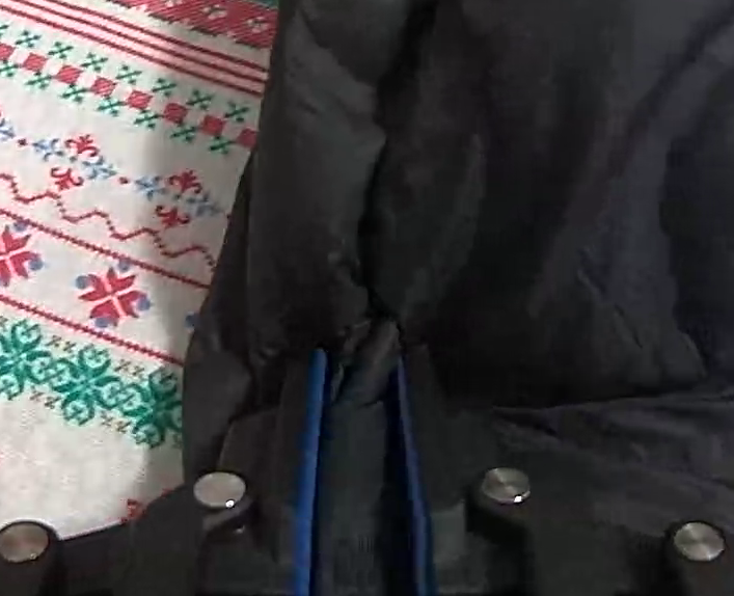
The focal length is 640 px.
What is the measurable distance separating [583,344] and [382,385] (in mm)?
39

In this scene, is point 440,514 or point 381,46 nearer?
point 440,514

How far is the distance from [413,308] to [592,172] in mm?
40

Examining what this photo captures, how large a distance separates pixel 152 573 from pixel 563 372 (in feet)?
0.28

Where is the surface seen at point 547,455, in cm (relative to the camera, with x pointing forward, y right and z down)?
(12.0, 3.5, 3.1)

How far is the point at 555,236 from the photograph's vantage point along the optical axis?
0.347 ft

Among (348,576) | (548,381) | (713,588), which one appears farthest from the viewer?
(548,381)

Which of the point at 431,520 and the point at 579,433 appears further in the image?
the point at 579,433

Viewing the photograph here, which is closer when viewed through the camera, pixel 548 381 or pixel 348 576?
pixel 348 576

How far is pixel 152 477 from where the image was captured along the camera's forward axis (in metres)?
0.13

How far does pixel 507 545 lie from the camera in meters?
0.07

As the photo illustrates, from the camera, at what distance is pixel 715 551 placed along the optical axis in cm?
6.7

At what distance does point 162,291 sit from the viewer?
5.86 inches

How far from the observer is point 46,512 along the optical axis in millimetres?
120

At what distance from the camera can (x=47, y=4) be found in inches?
6.31

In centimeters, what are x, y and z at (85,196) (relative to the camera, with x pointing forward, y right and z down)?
(14.9, -7.1, -2.4)

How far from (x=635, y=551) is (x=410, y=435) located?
37 millimetres

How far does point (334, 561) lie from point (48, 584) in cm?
4.1

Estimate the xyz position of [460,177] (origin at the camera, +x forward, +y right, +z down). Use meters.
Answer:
(0.109, 0.016, -0.021)

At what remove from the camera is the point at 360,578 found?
0.289 ft

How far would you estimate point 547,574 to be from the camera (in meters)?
0.07

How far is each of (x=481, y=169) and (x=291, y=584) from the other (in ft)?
0.24

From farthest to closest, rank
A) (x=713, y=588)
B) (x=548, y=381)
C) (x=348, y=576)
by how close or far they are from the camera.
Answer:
(x=548, y=381) → (x=348, y=576) → (x=713, y=588)
